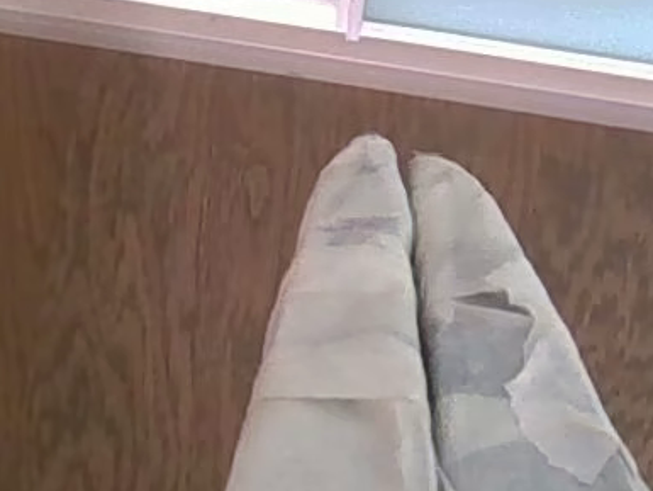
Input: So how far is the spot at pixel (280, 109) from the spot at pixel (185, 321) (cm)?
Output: about 12.8 centimetres
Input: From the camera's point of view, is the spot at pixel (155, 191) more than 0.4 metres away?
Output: yes
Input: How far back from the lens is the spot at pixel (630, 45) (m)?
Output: about 0.488 metres
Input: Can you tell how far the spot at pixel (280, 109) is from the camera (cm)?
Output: about 60.5 centimetres
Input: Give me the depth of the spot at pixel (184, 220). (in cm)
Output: about 60.0 centimetres
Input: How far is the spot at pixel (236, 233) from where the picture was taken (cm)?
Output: about 60.0 centimetres
